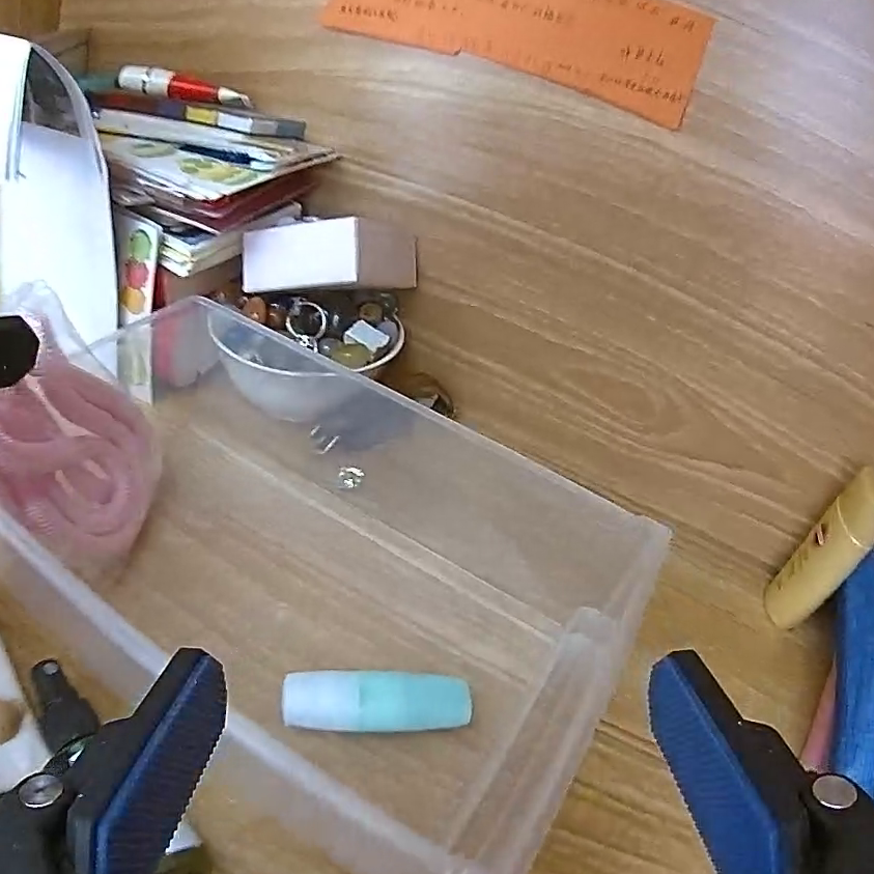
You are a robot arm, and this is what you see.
- From the camera's view, compared with the orange note, is the teal tube right or left?
- Left
- Toward the teal tube, does the orange note need to move up or down in the image?
- Down
